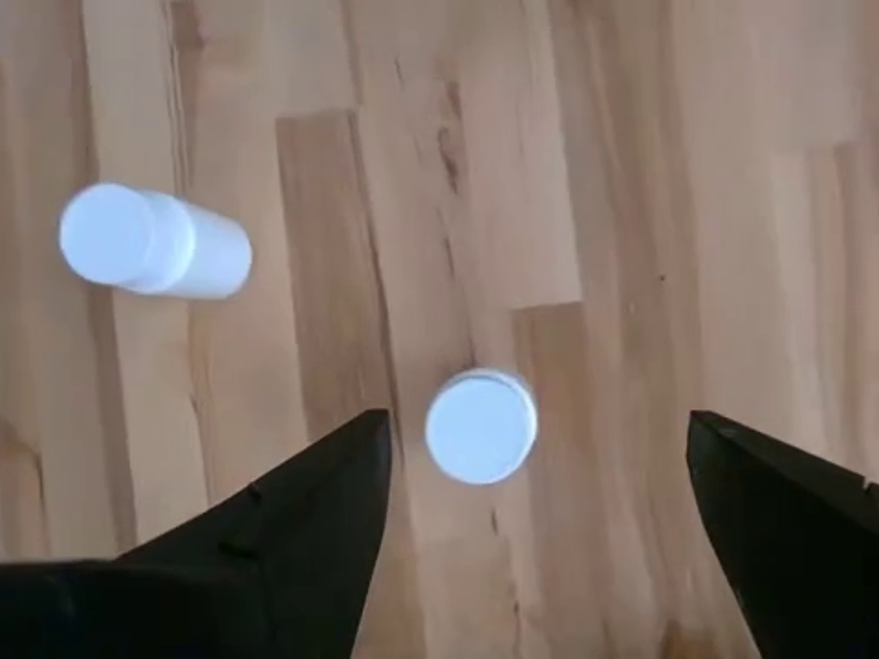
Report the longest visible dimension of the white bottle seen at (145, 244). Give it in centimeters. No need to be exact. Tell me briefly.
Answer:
Somewhere around 7cm.
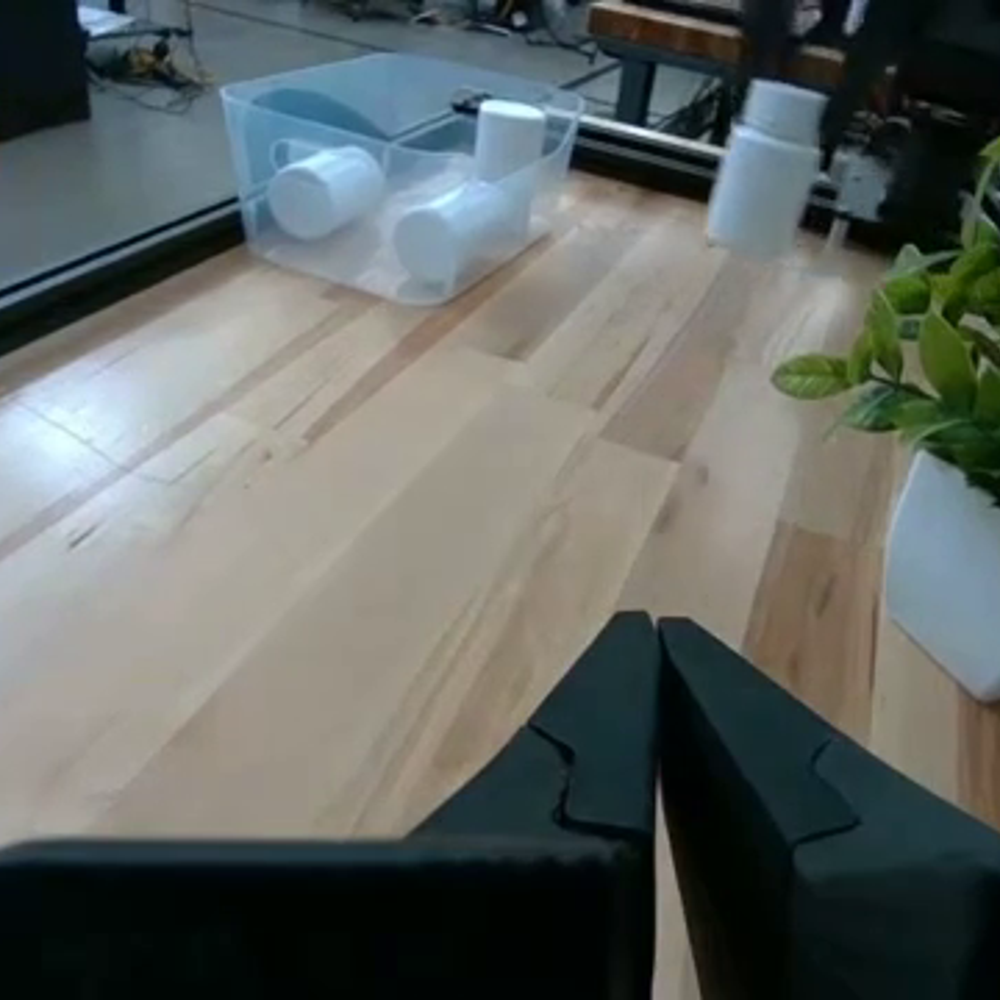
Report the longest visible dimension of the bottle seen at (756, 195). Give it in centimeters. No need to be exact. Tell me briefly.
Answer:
Somewhere around 8cm.
